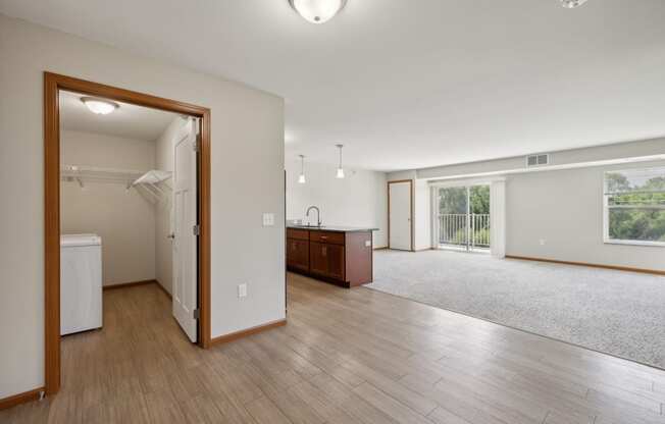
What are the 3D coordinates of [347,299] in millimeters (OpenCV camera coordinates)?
(205, 1208, 3998)

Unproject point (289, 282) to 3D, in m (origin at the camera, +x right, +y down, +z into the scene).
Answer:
(-0.73, 1.20, 4.88)

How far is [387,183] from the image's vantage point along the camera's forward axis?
9.22 m

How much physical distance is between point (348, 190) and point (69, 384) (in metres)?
6.79

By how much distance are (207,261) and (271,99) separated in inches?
68.8

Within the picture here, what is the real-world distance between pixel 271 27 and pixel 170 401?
8.34ft

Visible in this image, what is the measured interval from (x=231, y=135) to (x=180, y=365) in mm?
2007

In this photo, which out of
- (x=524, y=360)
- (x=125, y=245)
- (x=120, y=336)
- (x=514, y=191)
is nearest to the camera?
(x=524, y=360)

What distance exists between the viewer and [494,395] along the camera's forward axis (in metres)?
1.90

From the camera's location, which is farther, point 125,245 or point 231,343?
point 125,245

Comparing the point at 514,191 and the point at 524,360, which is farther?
the point at 514,191

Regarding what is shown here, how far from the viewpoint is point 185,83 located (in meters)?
2.47

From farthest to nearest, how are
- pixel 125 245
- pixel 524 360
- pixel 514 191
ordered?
pixel 514 191 > pixel 125 245 > pixel 524 360

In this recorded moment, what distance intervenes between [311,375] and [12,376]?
1.88 metres

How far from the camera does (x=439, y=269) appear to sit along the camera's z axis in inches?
231

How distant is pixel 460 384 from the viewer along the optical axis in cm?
202

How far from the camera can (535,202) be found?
6902 mm

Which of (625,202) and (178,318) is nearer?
(178,318)

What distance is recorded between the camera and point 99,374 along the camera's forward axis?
7.14ft

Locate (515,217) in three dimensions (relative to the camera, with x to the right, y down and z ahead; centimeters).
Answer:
(460, 14, 725)

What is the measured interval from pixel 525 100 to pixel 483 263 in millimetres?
4257

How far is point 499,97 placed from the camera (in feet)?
10.4

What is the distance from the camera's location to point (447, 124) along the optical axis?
4168mm
